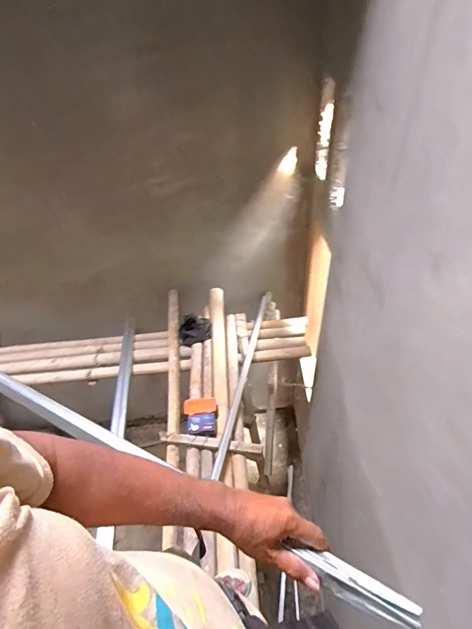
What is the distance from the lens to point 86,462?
41.2cm

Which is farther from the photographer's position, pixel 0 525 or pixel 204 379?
pixel 204 379

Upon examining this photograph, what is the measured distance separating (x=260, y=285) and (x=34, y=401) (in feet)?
6.354

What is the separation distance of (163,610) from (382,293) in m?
1.000

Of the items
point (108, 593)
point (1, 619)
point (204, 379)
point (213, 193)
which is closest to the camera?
point (1, 619)

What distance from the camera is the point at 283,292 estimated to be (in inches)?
101.75

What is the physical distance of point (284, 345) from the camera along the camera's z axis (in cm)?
211.5

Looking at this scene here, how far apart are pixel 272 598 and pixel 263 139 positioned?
279.7 centimetres

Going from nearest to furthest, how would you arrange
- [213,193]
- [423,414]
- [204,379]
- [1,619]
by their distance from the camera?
[1,619]
[423,414]
[204,379]
[213,193]

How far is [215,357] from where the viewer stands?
2.008m

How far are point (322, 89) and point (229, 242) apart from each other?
1.033 metres

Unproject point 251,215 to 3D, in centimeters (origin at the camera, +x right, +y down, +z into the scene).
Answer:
(9.9, -62.4, 233.1)

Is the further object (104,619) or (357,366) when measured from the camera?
(357,366)

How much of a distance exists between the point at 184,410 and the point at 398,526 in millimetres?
997

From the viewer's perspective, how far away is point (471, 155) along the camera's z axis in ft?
2.168

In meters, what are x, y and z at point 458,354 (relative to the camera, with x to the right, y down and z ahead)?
(0.434, 0.079, 0.720)

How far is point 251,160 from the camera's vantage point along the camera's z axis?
212.4cm

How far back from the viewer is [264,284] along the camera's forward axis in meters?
2.609

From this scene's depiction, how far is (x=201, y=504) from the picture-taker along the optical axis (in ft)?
1.501

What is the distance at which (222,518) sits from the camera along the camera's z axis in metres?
0.464

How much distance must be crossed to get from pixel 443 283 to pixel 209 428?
1.215 meters

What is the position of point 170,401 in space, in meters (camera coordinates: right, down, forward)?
(-0.323, 0.431, 1.820)

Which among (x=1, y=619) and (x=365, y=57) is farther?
(x=365, y=57)
